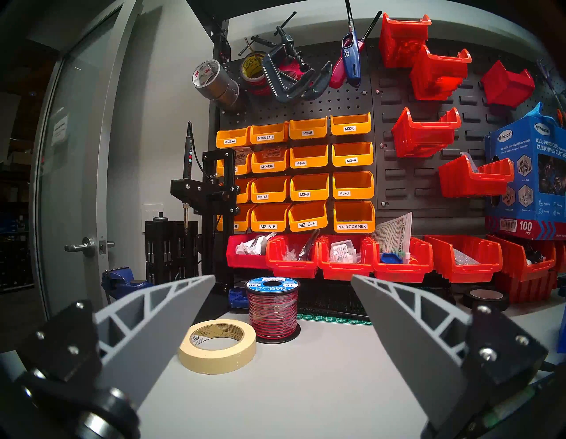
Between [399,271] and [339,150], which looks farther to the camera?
[339,150]

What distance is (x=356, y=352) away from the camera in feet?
0.98

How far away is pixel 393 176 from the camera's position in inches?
20.81

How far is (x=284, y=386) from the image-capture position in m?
0.23

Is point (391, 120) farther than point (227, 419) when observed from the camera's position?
Yes

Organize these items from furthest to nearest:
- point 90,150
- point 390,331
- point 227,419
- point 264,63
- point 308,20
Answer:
1. point 90,150
2. point 308,20
3. point 264,63
4. point 227,419
5. point 390,331

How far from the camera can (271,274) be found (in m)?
0.52

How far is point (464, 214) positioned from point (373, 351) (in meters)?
0.43

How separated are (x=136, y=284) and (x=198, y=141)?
606 millimetres

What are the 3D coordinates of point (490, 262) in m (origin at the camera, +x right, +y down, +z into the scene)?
(0.389, 0.078, 0.336)

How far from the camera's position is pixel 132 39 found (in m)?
0.93

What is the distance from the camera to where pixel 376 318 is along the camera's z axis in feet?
0.29

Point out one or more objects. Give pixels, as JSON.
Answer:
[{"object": "red wire spool", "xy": [272, 306]}, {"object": "masking tape roll", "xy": [217, 345]}]

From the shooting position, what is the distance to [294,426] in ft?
0.57

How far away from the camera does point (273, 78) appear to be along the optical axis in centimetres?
47.4

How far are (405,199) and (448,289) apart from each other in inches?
10.38

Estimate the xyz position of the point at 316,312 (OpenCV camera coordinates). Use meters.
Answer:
(0.073, 0.194, 0.441)

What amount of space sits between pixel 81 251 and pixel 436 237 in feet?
4.23
